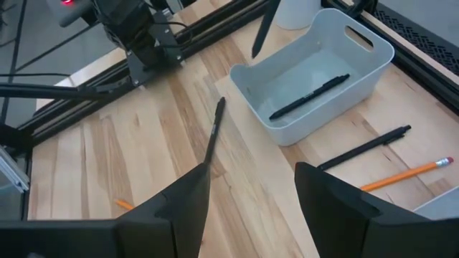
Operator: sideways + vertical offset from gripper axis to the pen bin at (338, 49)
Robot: right by 6.8 inches and up by 1.8 inches
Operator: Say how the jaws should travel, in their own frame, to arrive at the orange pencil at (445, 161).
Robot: right by 10.1 inches, down by 3.2 inches and forward by 6.3 inches
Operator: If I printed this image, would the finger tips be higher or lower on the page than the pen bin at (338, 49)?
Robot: lower
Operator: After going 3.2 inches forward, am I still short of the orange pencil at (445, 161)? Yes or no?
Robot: yes
